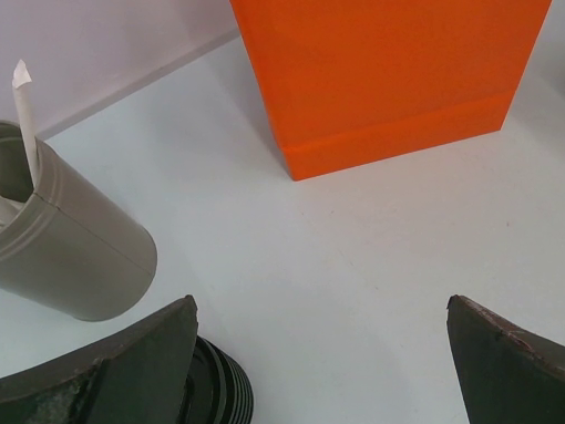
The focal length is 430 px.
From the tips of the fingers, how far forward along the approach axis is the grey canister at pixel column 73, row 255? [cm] 11.6 cm
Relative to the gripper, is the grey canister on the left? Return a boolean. True
